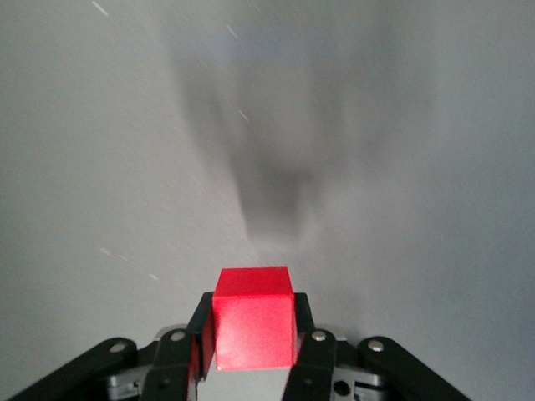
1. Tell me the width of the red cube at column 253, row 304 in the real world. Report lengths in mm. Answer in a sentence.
To fit around the red cube at column 253, row 304, the fingers should spread 33 millimetres.
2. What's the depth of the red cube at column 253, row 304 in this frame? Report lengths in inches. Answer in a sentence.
Seen from the camera, the red cube at column 253, row 304 lies at a depth of 5.2 inches.
